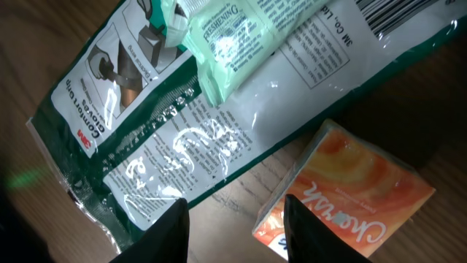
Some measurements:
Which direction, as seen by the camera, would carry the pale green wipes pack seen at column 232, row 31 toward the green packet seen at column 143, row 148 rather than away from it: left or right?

left

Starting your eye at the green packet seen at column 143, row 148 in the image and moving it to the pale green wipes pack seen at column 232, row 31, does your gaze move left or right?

right

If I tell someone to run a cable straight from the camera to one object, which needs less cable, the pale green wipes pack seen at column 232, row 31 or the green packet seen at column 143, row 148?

the pale green wipes pack

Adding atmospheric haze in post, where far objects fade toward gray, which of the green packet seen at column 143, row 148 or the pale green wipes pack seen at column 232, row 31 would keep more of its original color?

the pale green wipes pack

